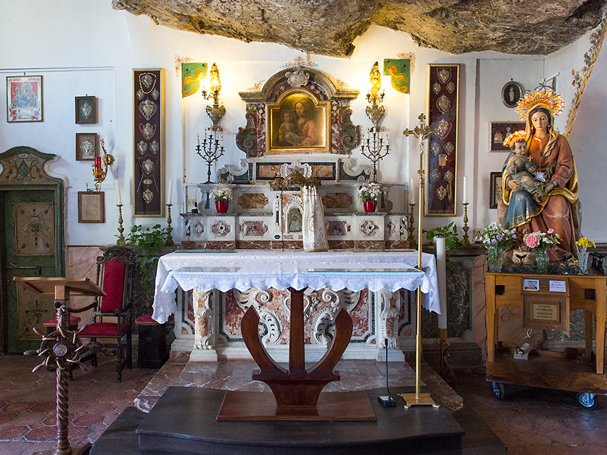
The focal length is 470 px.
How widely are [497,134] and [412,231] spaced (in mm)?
1819

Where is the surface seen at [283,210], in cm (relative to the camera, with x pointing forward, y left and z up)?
(602, 25, 21)

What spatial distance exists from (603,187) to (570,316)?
180cm

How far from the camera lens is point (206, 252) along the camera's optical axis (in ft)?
18.8

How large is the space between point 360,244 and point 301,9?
2.87 m

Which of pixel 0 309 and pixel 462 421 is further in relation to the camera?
pixel 0 309

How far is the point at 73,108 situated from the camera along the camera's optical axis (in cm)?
670

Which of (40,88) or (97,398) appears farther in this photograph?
(40,88)

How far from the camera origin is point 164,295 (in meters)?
4.70

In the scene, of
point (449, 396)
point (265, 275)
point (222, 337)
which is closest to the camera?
point (265, 275)

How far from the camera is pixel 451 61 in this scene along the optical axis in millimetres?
6521

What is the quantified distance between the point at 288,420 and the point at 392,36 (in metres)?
5.16

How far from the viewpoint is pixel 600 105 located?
583 cm

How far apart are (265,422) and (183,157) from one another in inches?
160

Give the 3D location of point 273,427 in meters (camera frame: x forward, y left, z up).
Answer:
(3.56, 0.23, -1.51)

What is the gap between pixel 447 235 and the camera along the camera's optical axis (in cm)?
640

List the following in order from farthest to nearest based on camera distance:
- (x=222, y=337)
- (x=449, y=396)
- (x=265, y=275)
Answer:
1. (x=222, y=337)
2. (x=449, y=396)
3. (x=265, y=275)

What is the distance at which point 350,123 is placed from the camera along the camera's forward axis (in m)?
6.50

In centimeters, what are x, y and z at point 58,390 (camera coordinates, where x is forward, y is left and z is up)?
(354, 183, -123)

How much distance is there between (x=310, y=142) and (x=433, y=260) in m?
2.55

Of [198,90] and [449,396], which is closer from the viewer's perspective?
[449,396]

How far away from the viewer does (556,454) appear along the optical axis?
4017 mm

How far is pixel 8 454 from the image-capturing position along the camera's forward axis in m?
4.00
